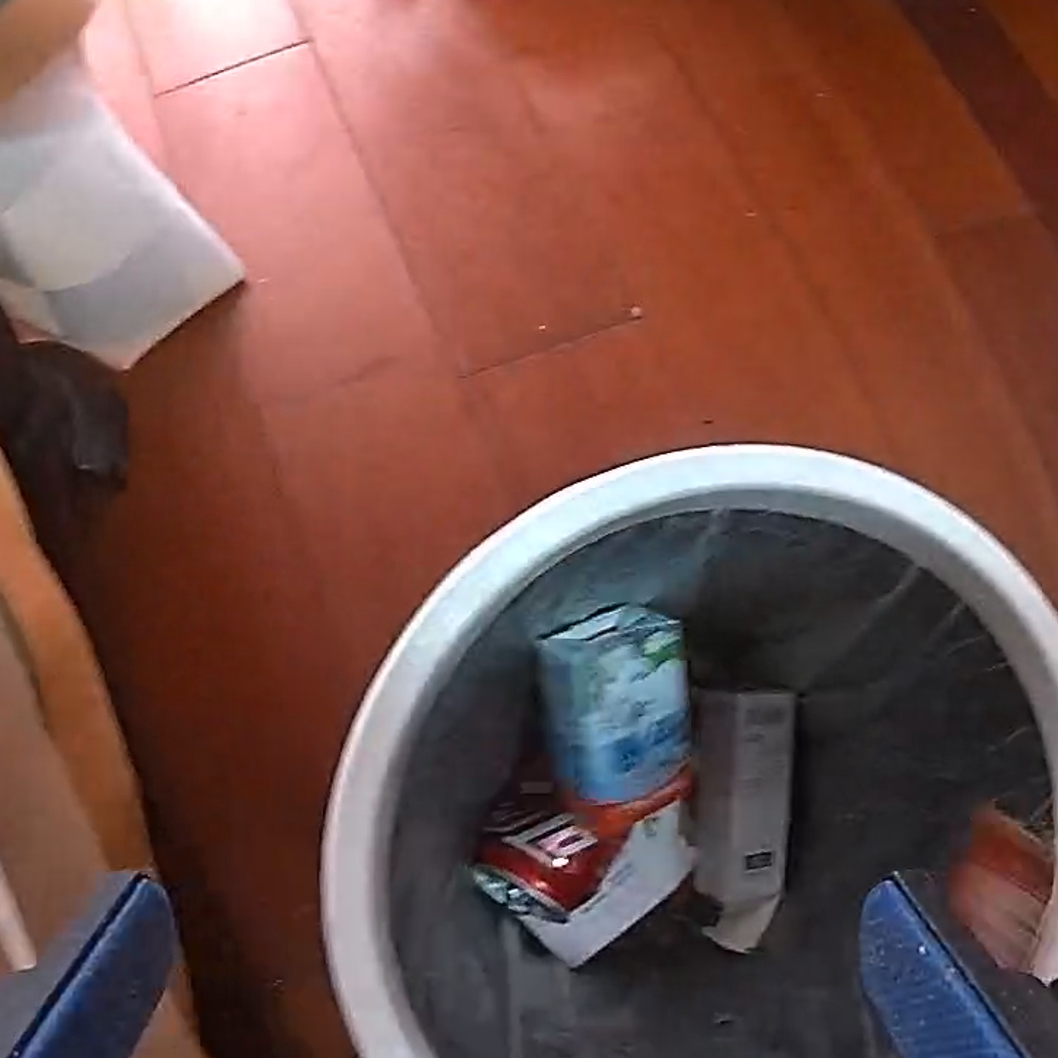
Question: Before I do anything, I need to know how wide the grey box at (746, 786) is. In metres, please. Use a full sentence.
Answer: The true width of the grey box at (746, 786) is 0.048 metres.

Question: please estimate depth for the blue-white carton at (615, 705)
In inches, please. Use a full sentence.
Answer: From the lens, the blue-white carton at (615, 705) is about 15.0 inches away.

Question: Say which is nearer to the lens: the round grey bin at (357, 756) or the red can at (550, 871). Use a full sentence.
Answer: Comparing how far the round grey bin at (357, 756) and the red can at (550, 871) are from the camera, the nearer is the round grey bin.

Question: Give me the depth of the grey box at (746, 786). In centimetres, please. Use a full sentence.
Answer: The camera is separated from the grey box at (746, 786) by 40.6 centimetres.

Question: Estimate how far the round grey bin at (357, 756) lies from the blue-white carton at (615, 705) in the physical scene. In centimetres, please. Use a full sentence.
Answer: Between the blue-white carton at (615, 705) and the round grey bin at (357, 756), the distance is 17.4 centimetres.

